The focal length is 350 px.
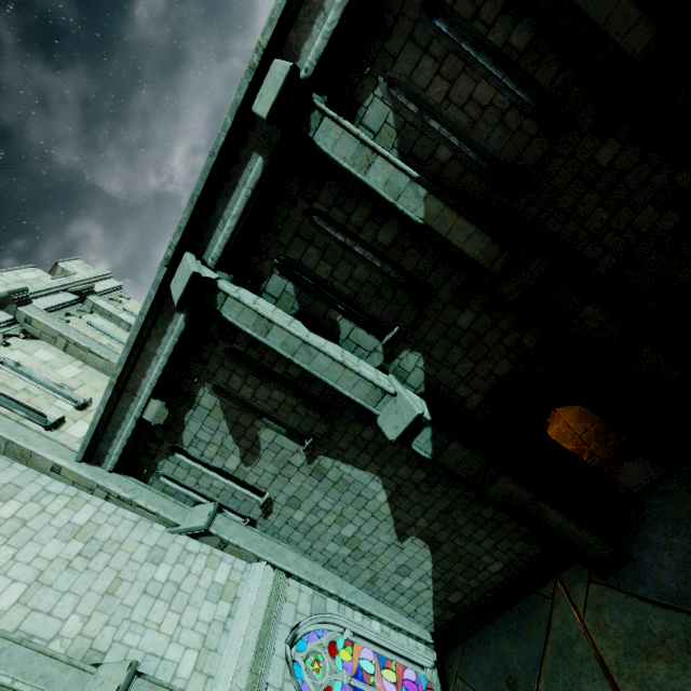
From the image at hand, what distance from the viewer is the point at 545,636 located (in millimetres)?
7254

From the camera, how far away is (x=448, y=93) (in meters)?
5.17

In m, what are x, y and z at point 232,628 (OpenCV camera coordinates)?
(-2.30, 5.78, 7.04)

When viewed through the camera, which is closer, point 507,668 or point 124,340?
point 507,668

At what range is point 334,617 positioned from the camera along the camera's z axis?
27.6 feet

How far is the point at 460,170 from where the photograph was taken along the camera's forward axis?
18.2 feet

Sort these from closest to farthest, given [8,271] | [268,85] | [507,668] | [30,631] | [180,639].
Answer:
[268,85] → [30,631] → [180,639] → [507,668] → [8,271]

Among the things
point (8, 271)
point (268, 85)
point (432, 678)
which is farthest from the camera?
point (8, 271)

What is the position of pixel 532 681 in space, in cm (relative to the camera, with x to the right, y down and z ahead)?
(380, 682, 700)

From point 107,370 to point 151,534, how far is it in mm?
5590

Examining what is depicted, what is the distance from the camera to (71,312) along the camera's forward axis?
12156 millimetres

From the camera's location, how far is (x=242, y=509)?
8.56m

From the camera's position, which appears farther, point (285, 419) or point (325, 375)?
point (285, 419)

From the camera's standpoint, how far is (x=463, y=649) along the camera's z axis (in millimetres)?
8672

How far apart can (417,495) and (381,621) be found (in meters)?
3.92

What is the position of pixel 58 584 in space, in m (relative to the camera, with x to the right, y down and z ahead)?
(-5.27, 4.40, 6.36)

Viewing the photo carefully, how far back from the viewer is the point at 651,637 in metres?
5.87

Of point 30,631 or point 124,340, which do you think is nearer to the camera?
point 30,631

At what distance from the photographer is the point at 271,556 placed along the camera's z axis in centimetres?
839

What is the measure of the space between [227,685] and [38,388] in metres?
8.50

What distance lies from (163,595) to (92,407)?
18.2 ft

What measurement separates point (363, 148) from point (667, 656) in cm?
936

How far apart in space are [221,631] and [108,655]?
1955 mm
